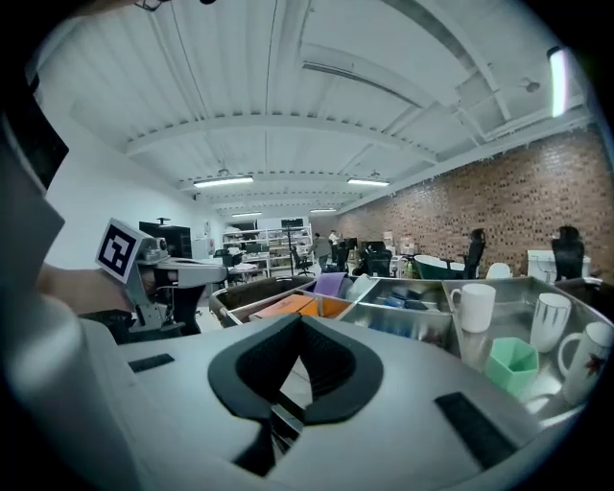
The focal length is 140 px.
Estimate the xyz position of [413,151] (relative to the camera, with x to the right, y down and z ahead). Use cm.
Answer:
(202.3, -169.6, 203.2)

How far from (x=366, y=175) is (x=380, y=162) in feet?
2.261

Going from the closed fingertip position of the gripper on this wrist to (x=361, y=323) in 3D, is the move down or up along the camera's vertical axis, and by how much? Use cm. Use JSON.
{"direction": "down", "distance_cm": 13.3}

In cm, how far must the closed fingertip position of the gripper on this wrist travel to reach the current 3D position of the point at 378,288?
46.3

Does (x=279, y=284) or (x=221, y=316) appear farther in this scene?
(x=279, y=284)

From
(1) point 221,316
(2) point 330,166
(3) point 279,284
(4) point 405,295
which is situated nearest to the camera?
(1) point 221,316

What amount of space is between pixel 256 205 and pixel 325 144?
321.2cm

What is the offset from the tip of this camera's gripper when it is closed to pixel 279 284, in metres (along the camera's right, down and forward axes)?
(-0.124, 0.171, 0.673)

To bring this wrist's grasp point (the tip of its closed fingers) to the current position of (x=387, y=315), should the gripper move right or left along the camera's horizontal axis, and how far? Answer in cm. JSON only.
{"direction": "right", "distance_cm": 18.0}

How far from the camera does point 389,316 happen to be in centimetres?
25.3

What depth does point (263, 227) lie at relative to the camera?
4.833 metres

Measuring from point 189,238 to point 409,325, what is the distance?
3.258m

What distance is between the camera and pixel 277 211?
492.5cm

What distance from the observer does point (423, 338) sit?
20.4 centimetres

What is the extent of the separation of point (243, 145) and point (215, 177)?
1.406 meters

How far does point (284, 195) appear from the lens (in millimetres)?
4472

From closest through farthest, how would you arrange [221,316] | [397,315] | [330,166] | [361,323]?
[397,315]
[361,323]
[221,316]
[330,166]

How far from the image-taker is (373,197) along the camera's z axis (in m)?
4.327

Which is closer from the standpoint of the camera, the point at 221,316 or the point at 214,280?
the point at 214,280

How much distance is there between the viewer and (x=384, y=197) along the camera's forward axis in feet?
13.206

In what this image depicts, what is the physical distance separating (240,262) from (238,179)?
2.609 meters

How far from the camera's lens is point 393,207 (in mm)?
3719

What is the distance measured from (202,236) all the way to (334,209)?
14.254 feet

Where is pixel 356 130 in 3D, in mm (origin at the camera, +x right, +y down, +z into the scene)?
(779, -1659, 1743)

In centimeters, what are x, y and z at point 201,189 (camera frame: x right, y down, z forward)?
(-278.6, -150.0, 338.7)

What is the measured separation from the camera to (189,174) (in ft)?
8.263

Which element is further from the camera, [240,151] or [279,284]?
[240,151]
